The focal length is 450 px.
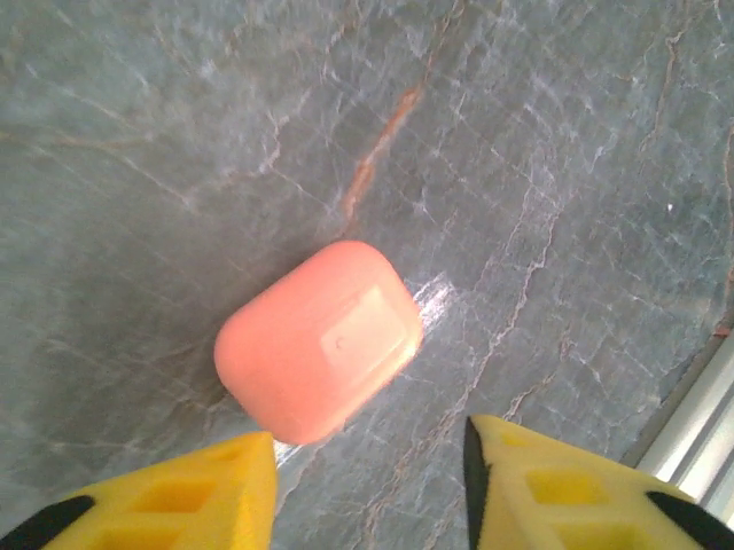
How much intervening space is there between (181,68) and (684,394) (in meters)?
0.268

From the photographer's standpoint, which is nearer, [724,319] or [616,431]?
[616,431]

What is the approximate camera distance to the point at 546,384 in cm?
19.1

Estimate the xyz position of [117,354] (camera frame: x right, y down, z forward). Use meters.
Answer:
(-0.067, 0.022, 0.123)

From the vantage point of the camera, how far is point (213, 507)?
6.2cm

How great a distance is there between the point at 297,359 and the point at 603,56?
0.634 ft

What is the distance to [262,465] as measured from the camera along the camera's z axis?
0.079 metres

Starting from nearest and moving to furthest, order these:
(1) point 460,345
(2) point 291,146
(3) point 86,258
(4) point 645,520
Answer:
1. (4) point 645,520
2. (3) point 86,258
3. (2) point 291,146
4. (1) point 460,345

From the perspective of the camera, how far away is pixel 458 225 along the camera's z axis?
0.170 meters

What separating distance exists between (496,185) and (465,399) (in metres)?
0.084

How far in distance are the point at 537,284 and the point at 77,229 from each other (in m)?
0.164

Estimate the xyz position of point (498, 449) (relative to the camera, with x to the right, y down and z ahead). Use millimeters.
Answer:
(23, 29, 74)

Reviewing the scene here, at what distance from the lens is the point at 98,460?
12.2 centimetres

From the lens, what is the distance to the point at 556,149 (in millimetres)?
191

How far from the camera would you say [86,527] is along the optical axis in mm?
58

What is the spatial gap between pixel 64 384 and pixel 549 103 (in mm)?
200

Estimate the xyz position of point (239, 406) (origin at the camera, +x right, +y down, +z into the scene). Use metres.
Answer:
(-0.037, 0.040, 0.138)

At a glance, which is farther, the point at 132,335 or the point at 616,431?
the point at 616,431

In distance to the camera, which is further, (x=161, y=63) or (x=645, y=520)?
(x=161, y=63)

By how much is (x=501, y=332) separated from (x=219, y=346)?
4.36 inches

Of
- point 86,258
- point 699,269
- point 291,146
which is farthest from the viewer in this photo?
point 699,269

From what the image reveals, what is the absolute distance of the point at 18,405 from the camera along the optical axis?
0.375 feet

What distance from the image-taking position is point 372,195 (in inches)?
6.10
